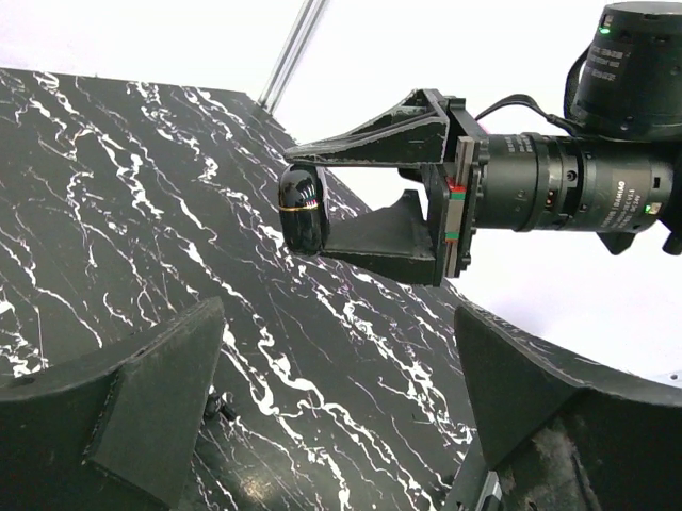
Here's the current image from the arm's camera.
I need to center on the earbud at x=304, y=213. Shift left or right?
left
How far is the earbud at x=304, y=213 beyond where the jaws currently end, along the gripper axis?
about 60 millimetres
